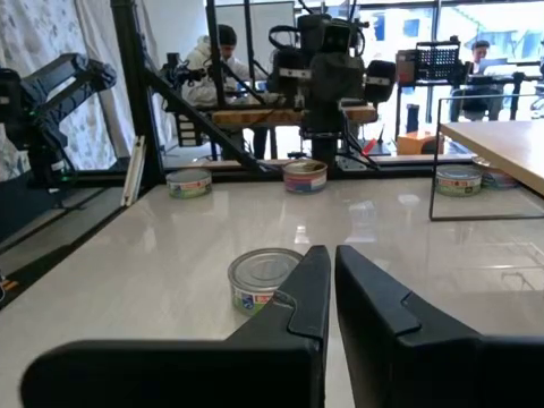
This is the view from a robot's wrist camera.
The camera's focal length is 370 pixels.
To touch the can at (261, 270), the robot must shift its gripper 6 centimeters to the left, 15 centimeters down and 25 centimeters forward.
